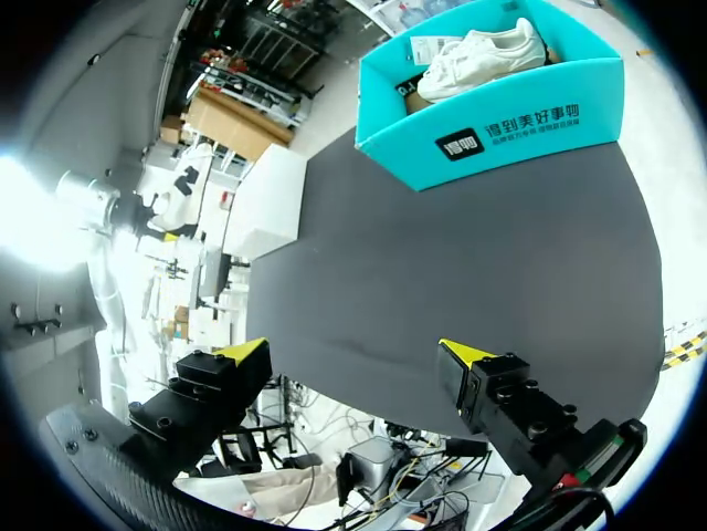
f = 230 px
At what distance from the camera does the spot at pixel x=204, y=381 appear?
6.1 centimeters
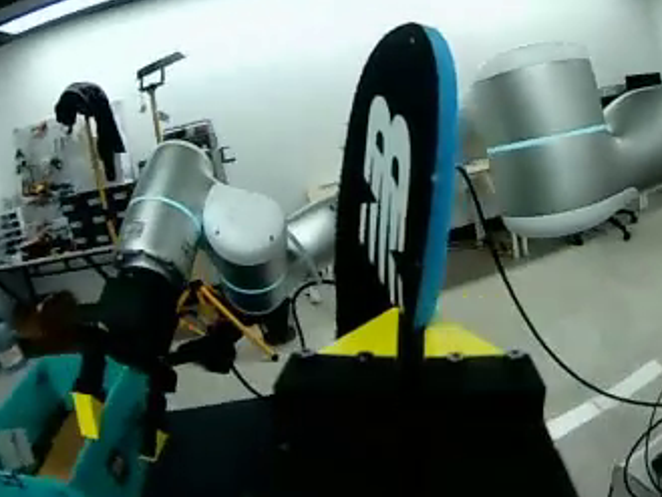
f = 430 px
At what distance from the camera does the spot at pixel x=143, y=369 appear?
39.8 centimeters
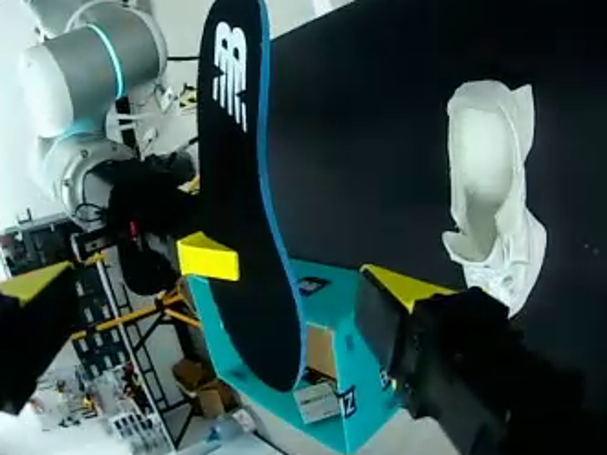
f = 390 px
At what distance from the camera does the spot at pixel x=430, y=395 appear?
7.3 centimeters
